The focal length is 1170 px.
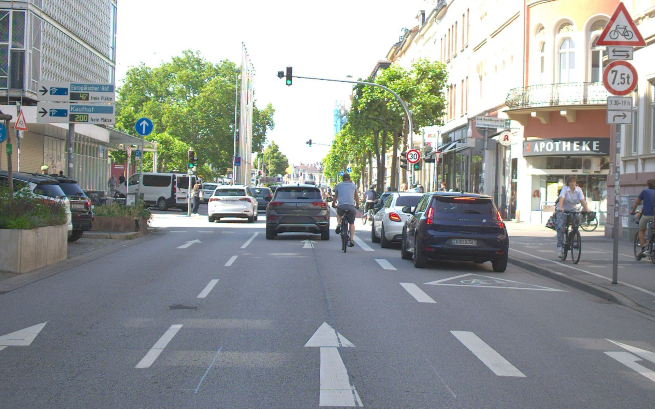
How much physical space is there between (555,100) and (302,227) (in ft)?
73.7

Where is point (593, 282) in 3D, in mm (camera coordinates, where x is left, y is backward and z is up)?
(-4506, -19679, -1369)

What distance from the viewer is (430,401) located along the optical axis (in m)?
8.51

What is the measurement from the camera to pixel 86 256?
79.7ft

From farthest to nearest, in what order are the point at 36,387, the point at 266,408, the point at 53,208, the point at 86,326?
1. the point at 53,208
2. the point at 86,326
3. the point at 36,387
4. the point at 266,408

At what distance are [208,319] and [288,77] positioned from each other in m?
39.1

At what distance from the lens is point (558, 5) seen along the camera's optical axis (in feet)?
166

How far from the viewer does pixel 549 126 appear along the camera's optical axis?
167 feet

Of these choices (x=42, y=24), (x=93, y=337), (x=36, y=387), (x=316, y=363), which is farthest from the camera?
(x=42, y=24)

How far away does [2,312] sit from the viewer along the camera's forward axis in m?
14.0

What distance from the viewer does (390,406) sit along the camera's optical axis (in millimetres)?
8215

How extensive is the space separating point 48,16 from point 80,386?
50791 millimetres

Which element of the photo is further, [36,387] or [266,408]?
[36,387]

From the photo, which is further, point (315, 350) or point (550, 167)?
point (550, 167)

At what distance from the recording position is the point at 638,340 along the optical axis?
1285cm

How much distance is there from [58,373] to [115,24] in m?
68.9

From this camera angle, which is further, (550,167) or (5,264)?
(550,167)

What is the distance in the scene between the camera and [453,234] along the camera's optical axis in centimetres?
2199

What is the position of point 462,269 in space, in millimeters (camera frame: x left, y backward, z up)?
(-2651, -22658, -1330)

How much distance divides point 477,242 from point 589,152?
28.5m

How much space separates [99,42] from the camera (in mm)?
71199

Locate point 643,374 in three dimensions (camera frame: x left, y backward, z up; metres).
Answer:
(-2.82, -10.35, -1.54)

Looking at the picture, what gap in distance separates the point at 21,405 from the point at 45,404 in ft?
0.55
